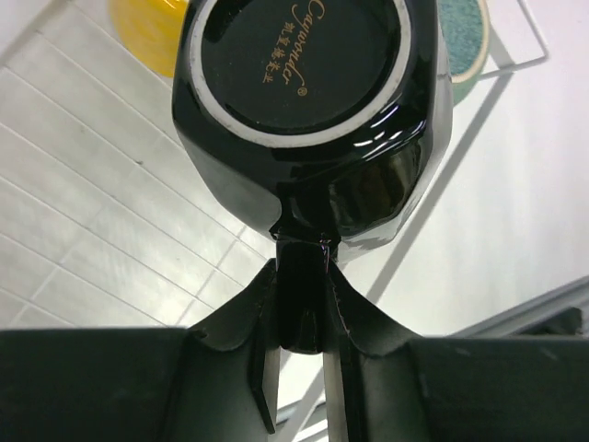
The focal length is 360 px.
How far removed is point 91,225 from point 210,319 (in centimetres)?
22.2

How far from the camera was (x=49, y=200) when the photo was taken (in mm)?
250

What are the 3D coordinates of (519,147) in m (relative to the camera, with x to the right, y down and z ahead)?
(0.282, -0.095, 0.457)

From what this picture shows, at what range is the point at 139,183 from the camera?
27.4 cm

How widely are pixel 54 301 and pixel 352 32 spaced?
27.9cm

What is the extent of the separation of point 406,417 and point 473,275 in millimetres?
464

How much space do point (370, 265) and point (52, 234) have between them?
0.28 metres

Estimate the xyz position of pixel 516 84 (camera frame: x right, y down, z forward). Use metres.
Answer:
(0.271, -0.171, 0.443)

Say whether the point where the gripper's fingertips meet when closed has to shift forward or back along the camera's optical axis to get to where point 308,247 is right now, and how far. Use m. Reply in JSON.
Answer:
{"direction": "back", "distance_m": 0.042}

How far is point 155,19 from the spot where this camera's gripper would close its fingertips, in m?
0.14

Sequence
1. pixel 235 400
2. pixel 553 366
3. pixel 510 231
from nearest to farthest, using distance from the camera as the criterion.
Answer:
pixel 553 366 → pixel 235 400 → pixel 510 231

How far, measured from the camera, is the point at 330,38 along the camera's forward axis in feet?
0.26

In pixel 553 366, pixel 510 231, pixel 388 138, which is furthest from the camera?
pixel 510 231

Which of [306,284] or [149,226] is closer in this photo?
[306,284]

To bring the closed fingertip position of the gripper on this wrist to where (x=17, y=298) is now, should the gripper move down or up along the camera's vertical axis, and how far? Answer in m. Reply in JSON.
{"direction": "down", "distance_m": 0.035}

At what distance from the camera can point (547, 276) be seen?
20.17 inches

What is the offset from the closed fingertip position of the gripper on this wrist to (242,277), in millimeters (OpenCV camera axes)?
(-51, 30, 167)

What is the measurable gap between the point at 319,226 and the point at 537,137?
0.50 m

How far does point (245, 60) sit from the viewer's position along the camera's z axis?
0.08 m

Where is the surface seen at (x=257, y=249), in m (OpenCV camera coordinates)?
(-0.037, 0.024, 0.319)

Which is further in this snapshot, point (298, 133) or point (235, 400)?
point (298, 133)

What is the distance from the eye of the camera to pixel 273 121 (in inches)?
3.13

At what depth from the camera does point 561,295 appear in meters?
0.53

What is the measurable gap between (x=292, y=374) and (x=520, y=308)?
13.61 inches

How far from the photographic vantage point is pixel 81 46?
0.25 meters

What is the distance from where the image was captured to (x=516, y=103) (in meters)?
0.45

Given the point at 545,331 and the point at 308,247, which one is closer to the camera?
the point at 308,247
